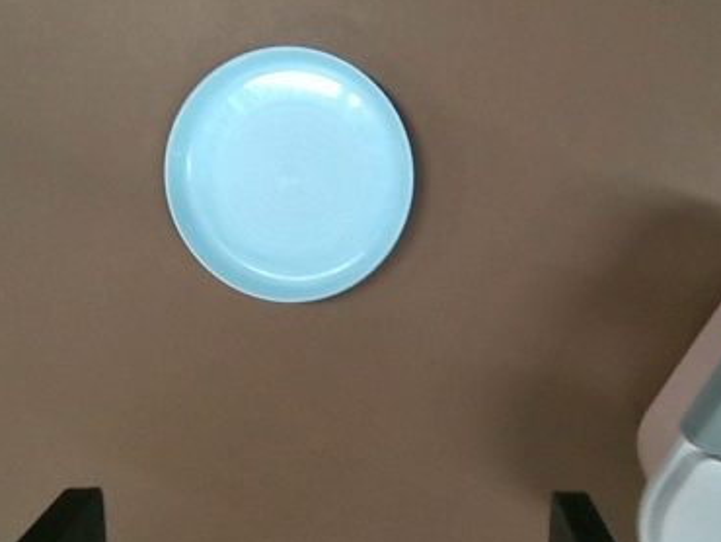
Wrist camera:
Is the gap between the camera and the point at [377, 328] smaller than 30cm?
no
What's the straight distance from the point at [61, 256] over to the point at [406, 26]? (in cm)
32.5cm
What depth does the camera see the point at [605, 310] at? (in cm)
55.0cm
